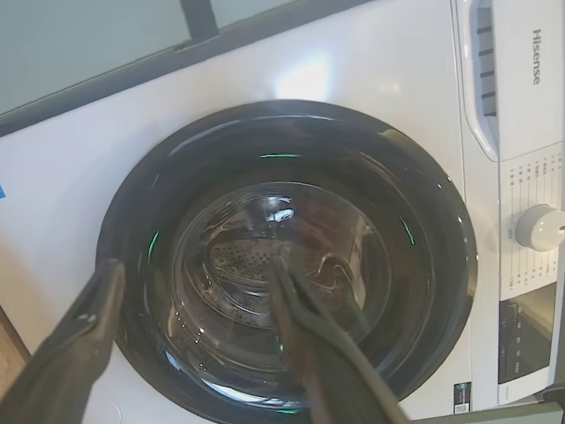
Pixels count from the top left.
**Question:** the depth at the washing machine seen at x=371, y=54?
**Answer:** Looks like 40.6 cm.

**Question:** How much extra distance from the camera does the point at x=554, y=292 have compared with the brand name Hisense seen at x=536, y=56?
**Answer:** Roughly 13.7 cm farther from the camera.

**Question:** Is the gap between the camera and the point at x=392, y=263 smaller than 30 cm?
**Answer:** no

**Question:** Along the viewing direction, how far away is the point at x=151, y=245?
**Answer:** The point at x=151, y=245 sits about 45.5 cm away.

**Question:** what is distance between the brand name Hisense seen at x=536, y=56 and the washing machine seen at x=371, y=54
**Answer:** That's roughly 17.2 cm.

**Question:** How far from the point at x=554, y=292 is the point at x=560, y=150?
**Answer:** Estimated: 20.4 cm.

